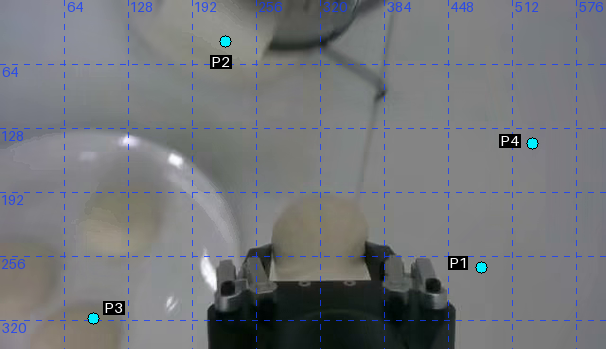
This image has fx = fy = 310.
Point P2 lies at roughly 23.9 centimeters from the camera.
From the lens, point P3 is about 35.0 centimeters away.
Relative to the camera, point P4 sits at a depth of 78.6 centimeters.
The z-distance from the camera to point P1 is 66.9 centimeters.
